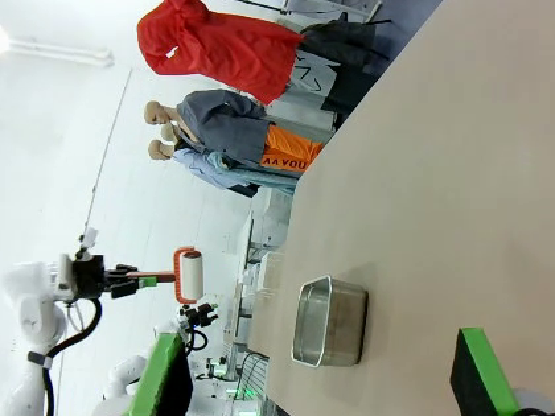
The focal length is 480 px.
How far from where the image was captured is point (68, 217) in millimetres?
4407

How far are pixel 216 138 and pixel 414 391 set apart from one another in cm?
323.4

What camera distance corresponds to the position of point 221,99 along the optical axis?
11.584ft

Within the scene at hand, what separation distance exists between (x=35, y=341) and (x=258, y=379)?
1679mm

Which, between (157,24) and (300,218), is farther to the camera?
(157,24)

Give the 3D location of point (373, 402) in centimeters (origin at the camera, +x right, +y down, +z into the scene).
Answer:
(11.1, 23.3, 53.3)

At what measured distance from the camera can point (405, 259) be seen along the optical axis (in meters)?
0.54

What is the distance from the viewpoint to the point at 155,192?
4.75 metres

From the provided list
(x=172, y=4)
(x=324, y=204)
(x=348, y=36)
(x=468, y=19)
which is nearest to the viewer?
(x=468, y=19)

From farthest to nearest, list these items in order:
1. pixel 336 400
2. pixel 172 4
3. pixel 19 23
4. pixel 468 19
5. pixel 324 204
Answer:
pixel 19 23, pixel 172 4, pixel 324 204, pixel 336 400, pixel 468 19

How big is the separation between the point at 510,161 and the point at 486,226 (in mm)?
60

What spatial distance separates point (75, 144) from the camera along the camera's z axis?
4537 mm

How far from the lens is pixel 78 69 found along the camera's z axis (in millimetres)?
4652

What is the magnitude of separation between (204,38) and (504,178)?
2285 millimetres

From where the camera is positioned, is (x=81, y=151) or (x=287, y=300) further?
(x=81, y=151)

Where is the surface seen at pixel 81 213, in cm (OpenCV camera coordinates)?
(-194.0, 4.6, 445.7)

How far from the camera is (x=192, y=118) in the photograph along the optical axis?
347.9cm

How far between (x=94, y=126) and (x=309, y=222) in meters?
4.14

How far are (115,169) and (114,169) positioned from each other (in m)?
0.01

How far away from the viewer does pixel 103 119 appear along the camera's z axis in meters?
4.67

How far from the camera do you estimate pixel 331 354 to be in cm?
58.9

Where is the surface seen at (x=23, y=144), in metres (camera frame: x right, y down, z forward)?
(-2.589, -0.640, 4.356)

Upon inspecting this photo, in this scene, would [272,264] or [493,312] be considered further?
[272,264]
